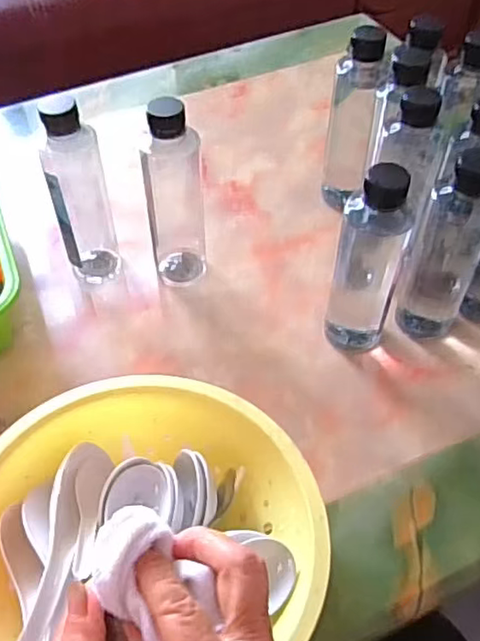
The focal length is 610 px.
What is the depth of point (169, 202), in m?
0.54
